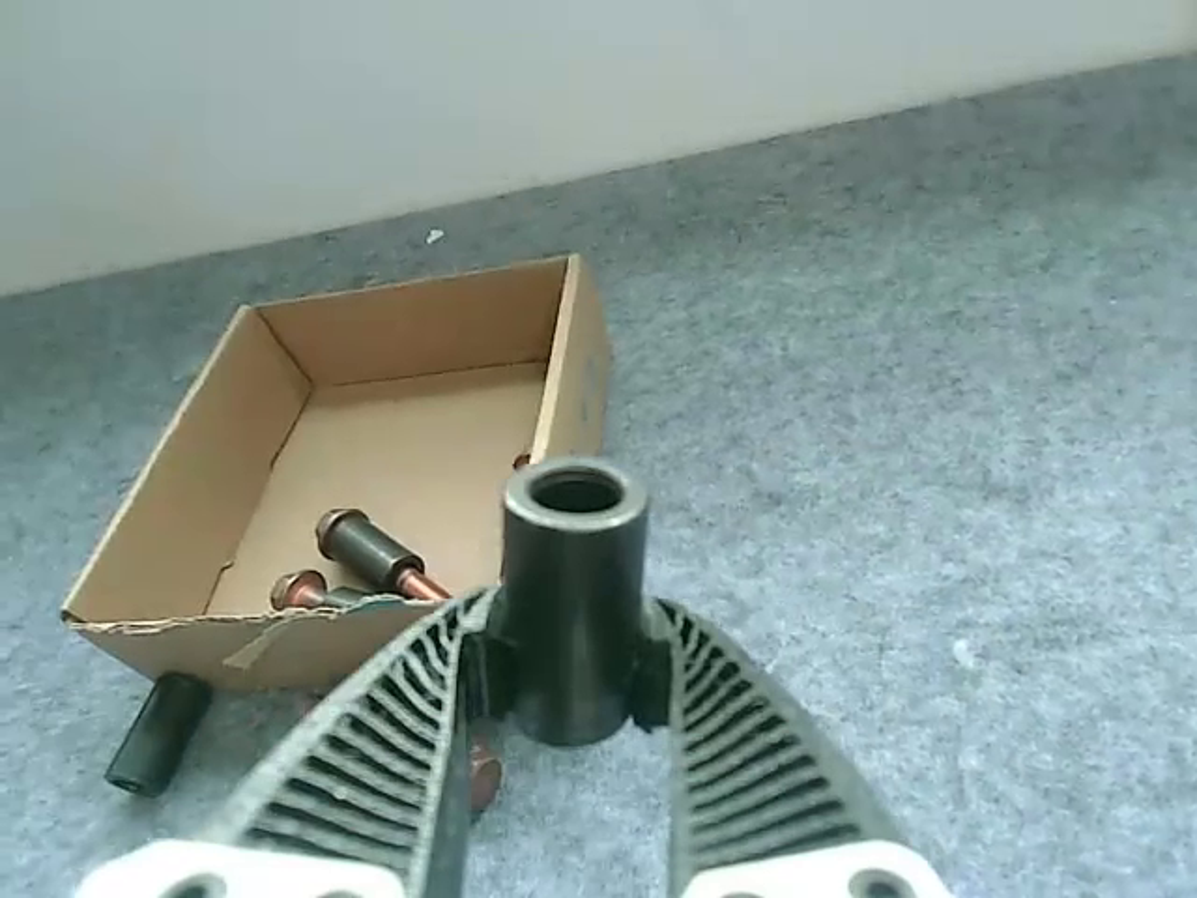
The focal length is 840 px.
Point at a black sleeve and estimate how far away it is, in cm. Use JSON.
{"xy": [571, 599], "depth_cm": 9.9}
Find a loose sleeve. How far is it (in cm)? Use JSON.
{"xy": [156, 736], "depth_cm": 26.9}
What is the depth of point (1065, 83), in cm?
41.4
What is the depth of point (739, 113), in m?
0.44
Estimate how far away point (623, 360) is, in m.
0.36
